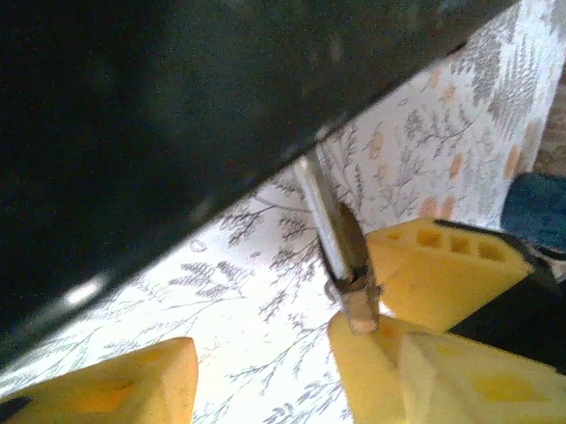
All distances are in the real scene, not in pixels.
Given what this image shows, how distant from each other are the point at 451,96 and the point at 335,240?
0.696 feet

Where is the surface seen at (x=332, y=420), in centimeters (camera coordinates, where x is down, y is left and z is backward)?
(14.3, -3.4, -25.4)

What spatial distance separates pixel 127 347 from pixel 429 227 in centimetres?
12.0

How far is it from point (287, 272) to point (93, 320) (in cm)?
8.5

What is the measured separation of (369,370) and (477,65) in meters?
0.251

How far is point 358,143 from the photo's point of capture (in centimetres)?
18.5

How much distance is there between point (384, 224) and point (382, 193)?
0.023 metres

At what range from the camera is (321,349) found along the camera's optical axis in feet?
0.705

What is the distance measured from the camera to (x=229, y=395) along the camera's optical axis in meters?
0.165

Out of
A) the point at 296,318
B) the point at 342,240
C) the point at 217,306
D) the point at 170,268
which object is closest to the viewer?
the point at 342,240

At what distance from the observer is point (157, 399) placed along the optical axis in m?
0.068

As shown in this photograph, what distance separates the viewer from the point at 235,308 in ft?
0.502

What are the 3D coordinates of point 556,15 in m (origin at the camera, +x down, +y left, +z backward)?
(-0.208, -0.290, -0.390)

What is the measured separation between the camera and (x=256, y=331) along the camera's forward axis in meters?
0.167

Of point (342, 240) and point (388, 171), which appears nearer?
point (342, 240)

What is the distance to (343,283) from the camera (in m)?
0.090

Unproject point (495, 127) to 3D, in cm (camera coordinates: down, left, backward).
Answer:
(-7.8, -19.7, -34.2)

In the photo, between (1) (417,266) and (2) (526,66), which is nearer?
(1) (417,266)

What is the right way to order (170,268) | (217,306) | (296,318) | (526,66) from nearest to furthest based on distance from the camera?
(170,268), (217,306), (296,318), (526,66)

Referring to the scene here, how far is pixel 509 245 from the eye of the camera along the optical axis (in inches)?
5.72

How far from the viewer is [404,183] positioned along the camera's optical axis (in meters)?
0.235

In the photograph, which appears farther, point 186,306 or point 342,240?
point 186,306

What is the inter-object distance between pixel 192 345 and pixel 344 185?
11.8 centimetres
